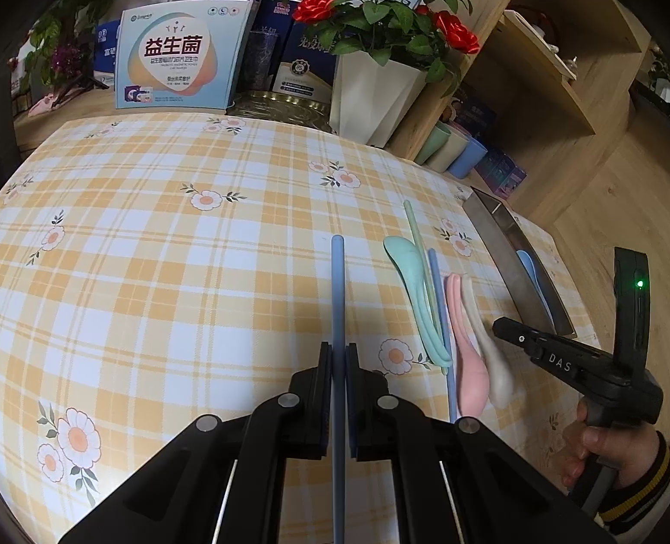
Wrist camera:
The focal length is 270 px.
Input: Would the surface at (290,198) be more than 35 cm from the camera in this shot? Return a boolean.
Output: false
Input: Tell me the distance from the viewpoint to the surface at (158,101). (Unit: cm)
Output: I'd estimate 35.9 cm.
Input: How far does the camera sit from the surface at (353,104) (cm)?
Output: That's 39.0 cm.
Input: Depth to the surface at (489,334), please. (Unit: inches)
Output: 9.7 in.
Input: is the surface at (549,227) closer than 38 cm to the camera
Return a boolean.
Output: false
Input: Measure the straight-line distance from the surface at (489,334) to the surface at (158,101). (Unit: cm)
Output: Estimated: 67.1 cm.
